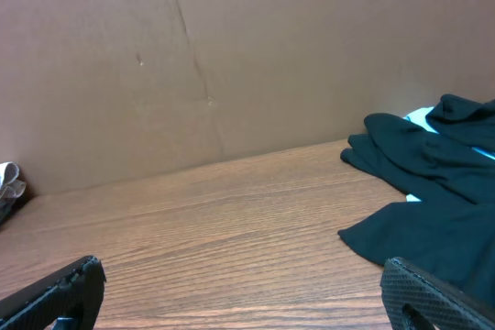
Compared with the jaws, is the black fabric @ x=463, y=233 on the left or the right?
A. right B. left
A. right
By how much should the gripper move forward to bring its tips level with the black fabric @ x=463, y=233?
A. 17.8 centimeters B. 29.0 centimeters C. 47.1 centimeters
A. 17.8 centimeters
